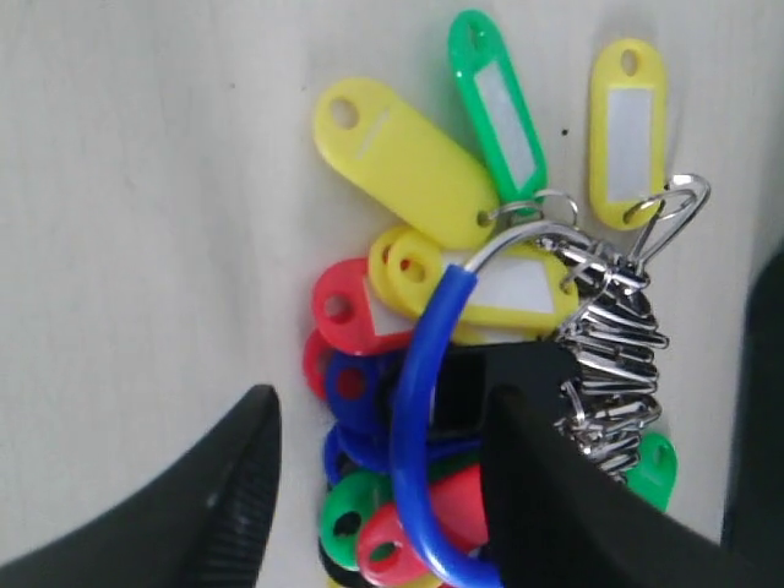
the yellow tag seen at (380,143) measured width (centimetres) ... 2.0
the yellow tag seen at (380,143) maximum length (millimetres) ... 47
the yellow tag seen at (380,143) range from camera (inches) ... 4.9
